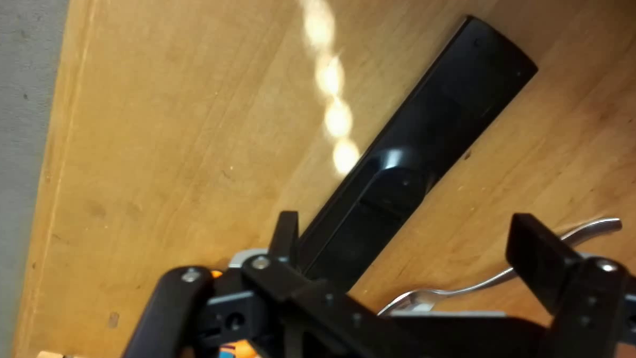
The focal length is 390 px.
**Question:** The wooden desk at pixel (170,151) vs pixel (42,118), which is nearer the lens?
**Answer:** The wooden desk at pixel (170,151)

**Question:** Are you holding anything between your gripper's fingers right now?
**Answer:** No, there doesn't appear to be anything gripped between my fingers.

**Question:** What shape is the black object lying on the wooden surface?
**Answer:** Long and narrow, roughly rectangular.

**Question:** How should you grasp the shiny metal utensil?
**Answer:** Pinch it gently by its handle.

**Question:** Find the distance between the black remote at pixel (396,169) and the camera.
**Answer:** ~228 mm

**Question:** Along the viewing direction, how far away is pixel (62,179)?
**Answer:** ~236 mm

